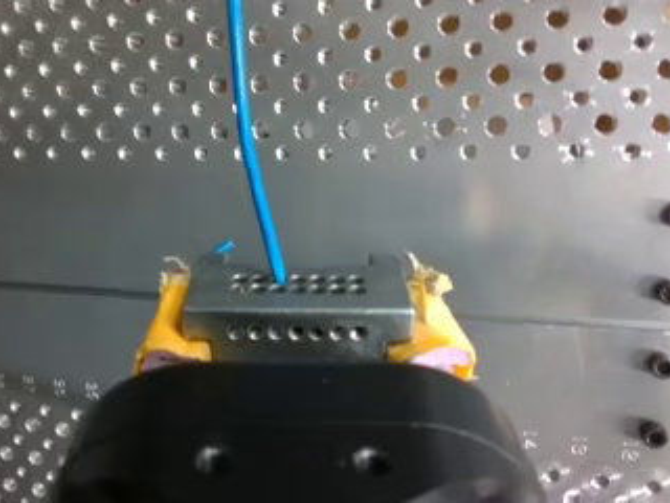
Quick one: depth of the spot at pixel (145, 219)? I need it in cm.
Approximately 30.1 cm
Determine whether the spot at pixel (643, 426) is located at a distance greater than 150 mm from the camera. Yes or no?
Yes
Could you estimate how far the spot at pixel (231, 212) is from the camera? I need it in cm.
Approximately 29.1 cm
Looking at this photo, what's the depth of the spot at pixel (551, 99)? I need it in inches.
Approximately 9.9 in
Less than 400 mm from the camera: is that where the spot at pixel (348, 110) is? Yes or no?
Yes
